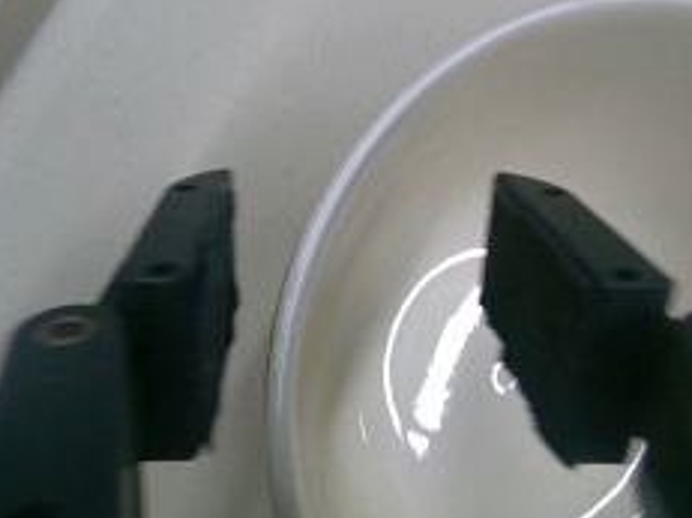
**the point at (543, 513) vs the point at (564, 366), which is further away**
point at (543, 513)

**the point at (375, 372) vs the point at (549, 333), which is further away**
point at (375, 372)

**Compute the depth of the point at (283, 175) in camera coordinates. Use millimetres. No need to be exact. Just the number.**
149

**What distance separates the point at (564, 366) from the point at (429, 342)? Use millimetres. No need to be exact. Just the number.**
63

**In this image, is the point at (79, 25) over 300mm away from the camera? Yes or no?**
No.

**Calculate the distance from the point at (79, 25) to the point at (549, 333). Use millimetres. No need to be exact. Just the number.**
120

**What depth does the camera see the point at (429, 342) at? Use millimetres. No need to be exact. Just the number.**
143

